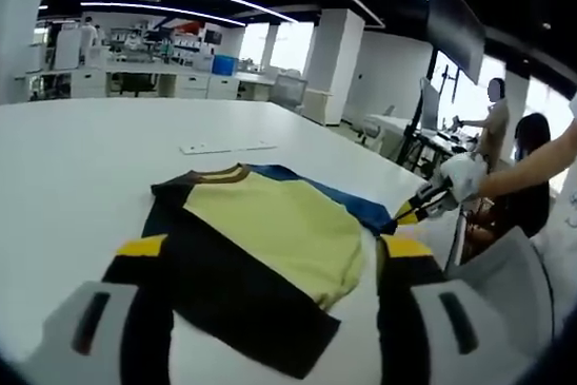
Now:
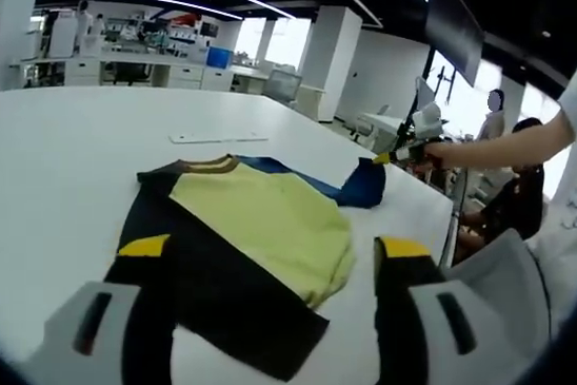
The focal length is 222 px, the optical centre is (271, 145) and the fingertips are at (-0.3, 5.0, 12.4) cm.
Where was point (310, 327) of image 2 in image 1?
[322, 328]
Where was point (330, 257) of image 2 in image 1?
[340, 261]
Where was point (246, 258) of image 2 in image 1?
[261, 264]
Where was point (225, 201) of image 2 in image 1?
[239, 211]
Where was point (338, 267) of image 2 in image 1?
[349, 270]
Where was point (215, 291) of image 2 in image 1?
[232, 296]
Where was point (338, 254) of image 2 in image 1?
[348, 258]
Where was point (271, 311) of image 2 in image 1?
[285, 313]
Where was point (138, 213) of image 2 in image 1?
[153, 225]
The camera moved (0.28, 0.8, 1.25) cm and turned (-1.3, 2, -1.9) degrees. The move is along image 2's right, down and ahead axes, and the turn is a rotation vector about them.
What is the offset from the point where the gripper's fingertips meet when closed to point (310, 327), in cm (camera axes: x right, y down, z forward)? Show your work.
Same point in image 1: (322, 328)
Lens distortion: too large to triangulate
Depth ≈ 16.8 cm
Right of the camera ≈ 4.0 cm
Down from the camera ≈ 18.6 cm
From the fingertips = (right, down, depth) - fingertips = (4.0, 18.6, 16.8) - (-0.3, 5.0, 12.4) = (4.3, 13.6, 4.4) cm
Would closing now pinch that exact spot? no
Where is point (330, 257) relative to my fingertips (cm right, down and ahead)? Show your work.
Same point in image 1: (340, 261)
Lens distortion: too large to triangulate
Depth ≈ 26.9 cm
Right of the camera ≈ 8.1 cm
Down from the camera ≈ 15.3 cm
From the fingertips = (right, down, depth) - fingertips = (8.1, 15.3, 26.9) - (-0.3, 5.0, 12.4) = (8.4, 10.3, 14.5) cm
Would closing now pinch that exact spot? no
